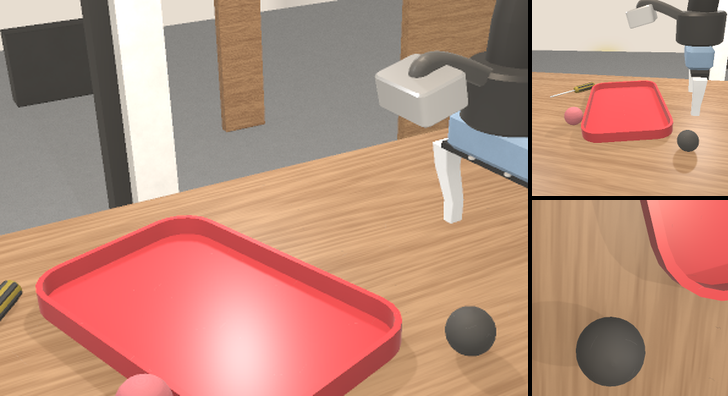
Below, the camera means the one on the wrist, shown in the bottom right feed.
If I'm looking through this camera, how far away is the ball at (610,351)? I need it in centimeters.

19.8 centimeters

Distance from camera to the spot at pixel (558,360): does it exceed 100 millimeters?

yes

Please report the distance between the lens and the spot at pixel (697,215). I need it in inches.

8.9 inches

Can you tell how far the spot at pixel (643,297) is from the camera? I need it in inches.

9.2 inches

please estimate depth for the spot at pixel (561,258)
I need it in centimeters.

22.3 centimeters

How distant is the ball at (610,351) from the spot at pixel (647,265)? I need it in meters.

0.061 meters

